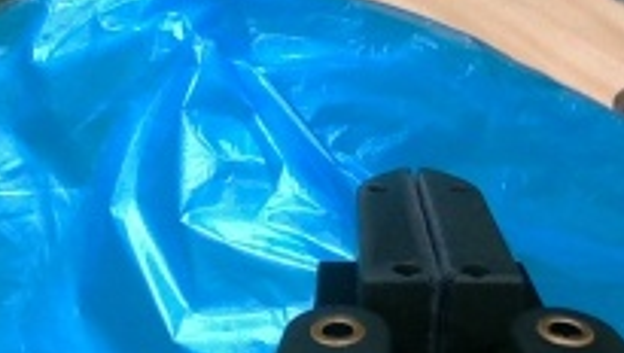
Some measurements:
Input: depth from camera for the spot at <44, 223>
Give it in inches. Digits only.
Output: 5.9
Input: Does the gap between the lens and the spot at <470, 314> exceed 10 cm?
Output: Nope
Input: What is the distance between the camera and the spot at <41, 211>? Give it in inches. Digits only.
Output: 5.9
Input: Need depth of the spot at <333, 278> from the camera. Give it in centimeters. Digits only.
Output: 9.1
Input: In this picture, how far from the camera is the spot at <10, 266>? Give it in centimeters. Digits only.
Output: 14.4
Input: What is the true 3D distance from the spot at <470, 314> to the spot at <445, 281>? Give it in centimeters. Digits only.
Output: 0.5
